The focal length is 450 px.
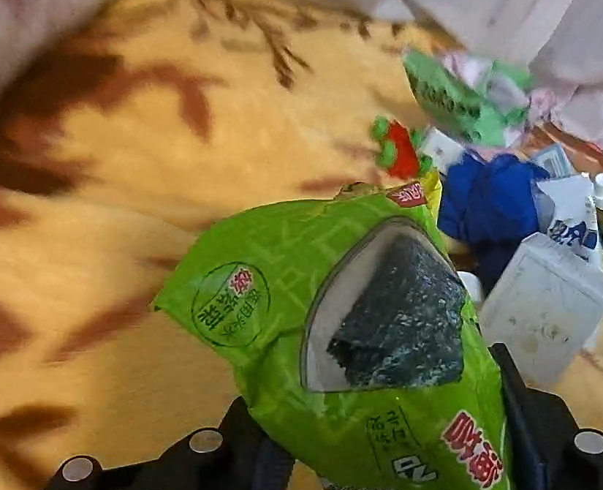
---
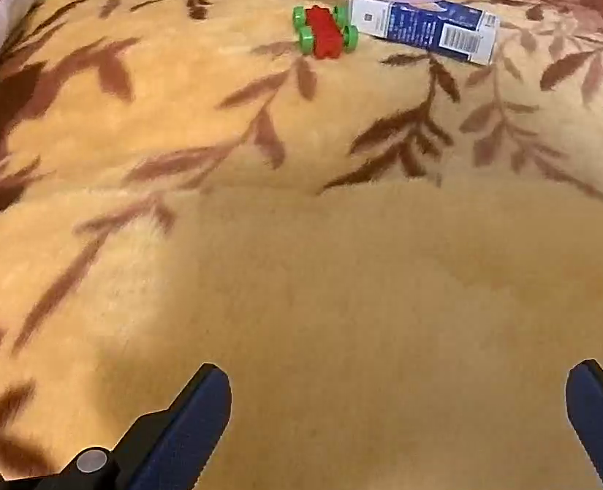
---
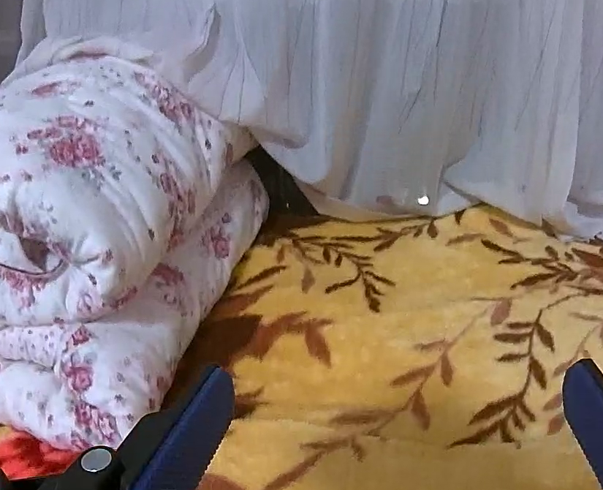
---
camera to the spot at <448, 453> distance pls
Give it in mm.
331

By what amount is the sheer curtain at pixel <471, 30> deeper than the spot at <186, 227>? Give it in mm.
78

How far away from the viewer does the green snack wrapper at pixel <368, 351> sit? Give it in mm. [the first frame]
81

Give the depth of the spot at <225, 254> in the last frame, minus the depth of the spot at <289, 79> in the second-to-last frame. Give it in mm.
292

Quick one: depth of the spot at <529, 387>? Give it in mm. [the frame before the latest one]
147

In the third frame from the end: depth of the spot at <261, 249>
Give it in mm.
96

